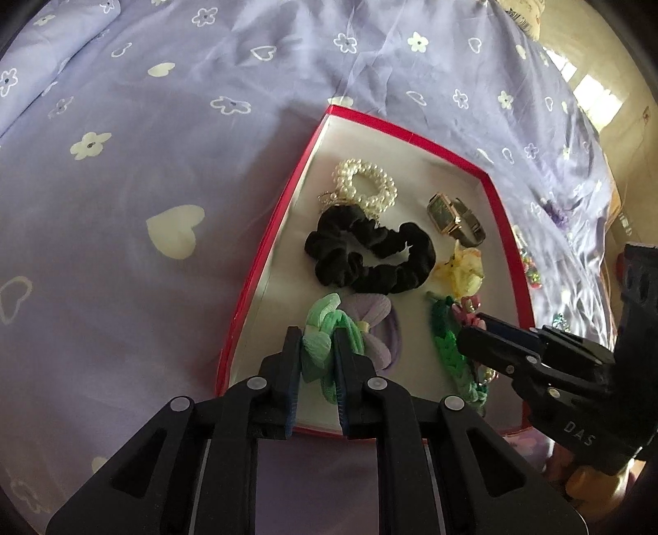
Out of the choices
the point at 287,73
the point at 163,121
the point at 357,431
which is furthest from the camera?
the point at 287,73

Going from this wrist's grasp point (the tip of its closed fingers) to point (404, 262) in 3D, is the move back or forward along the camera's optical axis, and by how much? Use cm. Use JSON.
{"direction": "forward", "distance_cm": 3.5}

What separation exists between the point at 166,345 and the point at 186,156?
0.137 metres

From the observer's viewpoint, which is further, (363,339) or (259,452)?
(363,339)

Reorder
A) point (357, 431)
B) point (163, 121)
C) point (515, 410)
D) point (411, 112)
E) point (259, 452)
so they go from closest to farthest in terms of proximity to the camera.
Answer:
point (357, 431) → point (259, 452) → point (515, 410) → point (163, 121) → point (411, 112)

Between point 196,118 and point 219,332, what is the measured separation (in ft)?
0.618

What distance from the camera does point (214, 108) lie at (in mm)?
191

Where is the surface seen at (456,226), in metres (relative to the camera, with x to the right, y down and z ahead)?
(0.119, -0.038, 0.192)

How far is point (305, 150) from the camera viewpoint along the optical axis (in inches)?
6.83

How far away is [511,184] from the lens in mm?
307

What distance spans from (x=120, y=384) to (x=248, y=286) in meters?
0.082

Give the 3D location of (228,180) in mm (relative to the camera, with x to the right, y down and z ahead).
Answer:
(-61, -62, 160)

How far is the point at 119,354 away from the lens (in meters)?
0.091

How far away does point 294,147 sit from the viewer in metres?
0.198

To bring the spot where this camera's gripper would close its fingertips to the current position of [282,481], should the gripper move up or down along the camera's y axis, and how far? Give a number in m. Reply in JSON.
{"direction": "down", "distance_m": 0.062}

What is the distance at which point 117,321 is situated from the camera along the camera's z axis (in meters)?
0.097

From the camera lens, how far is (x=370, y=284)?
14.7 cm

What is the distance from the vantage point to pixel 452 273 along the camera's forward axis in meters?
0.165

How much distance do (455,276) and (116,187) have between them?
249mm

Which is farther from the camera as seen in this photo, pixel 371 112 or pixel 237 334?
pixel 371 112

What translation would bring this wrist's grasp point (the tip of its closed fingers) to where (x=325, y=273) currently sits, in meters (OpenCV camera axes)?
(0.005, -0.033, 0.013)

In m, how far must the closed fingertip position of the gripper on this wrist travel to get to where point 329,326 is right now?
0.018

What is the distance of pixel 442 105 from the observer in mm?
329

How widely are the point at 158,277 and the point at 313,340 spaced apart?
88mm

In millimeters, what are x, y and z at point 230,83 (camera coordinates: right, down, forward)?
(-98, -212, 218)

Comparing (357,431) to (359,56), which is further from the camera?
(359,56)

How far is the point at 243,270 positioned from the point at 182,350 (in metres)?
0.054
